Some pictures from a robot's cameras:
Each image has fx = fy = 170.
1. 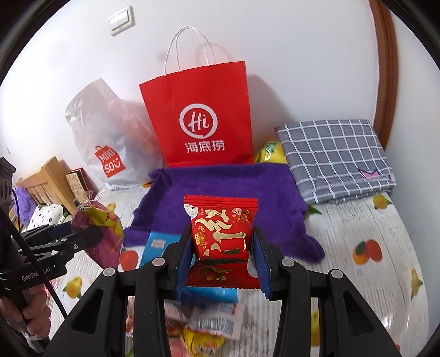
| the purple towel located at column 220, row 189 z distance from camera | 396mm |
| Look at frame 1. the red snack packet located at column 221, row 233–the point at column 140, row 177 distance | 406mm |
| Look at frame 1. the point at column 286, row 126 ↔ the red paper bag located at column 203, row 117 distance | 222mm |
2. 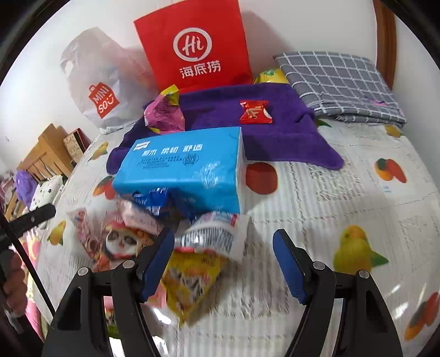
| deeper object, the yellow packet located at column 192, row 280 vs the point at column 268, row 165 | The point at column 268, row 165 |
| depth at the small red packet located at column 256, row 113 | 270mm |
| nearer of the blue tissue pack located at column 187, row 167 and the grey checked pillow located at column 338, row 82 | The blue tissue pack |
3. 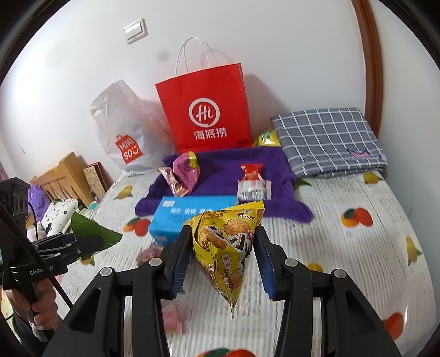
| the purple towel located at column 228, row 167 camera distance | 463mm |
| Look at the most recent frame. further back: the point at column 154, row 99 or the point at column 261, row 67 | The point at column 154, row 99 |
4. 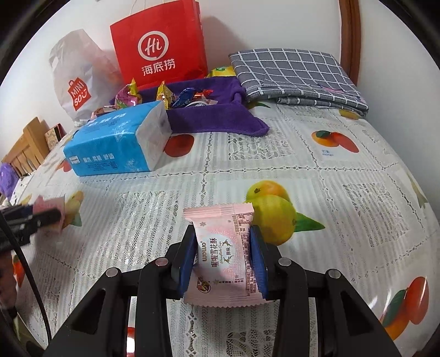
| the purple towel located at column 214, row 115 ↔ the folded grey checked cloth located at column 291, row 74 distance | 276mm |
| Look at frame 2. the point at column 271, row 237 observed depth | 161mm |
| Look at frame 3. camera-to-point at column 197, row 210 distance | 283mm |
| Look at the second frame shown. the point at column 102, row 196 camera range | 245mm |
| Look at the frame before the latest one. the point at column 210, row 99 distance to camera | 387mm |
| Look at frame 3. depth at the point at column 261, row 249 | 90mm |
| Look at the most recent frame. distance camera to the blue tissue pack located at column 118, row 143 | 156mm |
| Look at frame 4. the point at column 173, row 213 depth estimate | 144mm |
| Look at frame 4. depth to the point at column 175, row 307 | 90mm |
